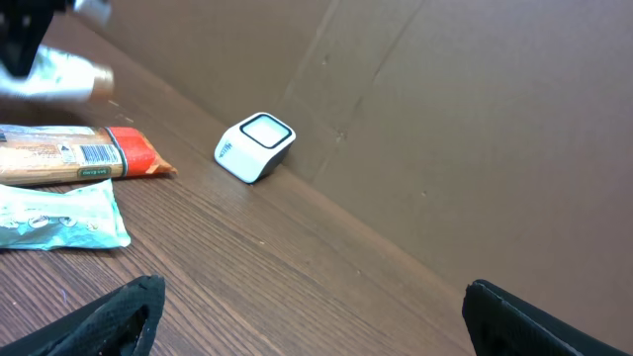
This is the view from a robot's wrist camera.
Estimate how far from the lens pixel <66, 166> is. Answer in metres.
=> 0.327 metres.
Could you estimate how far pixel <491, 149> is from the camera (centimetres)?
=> 55.8 centimetres.
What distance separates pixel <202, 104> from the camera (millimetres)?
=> 758 millimetres.
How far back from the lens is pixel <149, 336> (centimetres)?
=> 9.0 centimetres.
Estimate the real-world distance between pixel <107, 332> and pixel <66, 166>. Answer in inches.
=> 13.1 inches.
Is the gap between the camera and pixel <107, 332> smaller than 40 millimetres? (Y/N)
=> N.
